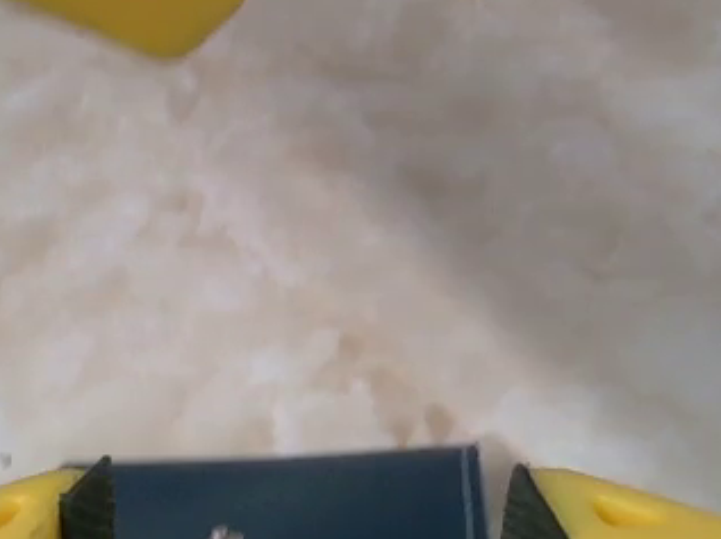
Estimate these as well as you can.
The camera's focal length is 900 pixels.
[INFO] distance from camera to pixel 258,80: 375 mm
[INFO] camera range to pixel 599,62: 352 mm
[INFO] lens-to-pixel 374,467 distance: 209 mm
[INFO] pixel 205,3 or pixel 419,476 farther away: pixel 419,476
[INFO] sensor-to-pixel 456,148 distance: 325 mm
